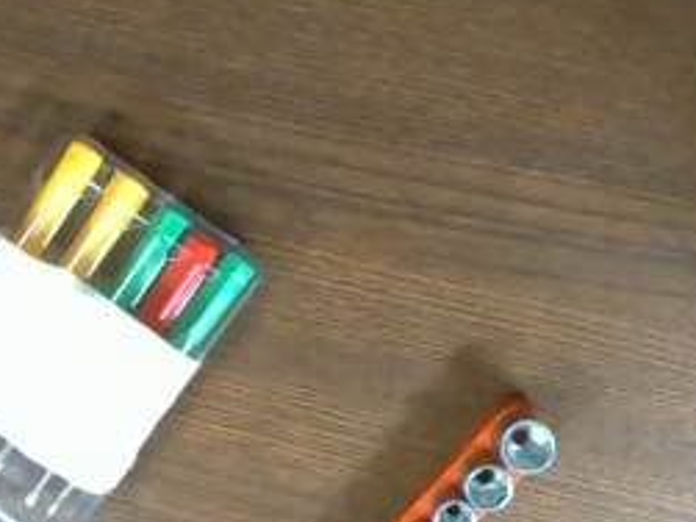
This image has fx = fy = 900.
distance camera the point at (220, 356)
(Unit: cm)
~28.0 centimetres
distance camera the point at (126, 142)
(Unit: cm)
~27.4 centimetres
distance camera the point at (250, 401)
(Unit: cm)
~28.1 centimetres
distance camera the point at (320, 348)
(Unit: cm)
~27.9 centimetres
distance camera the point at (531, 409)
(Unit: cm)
~27.5 centimetres
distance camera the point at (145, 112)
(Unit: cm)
~27.3 centimetres
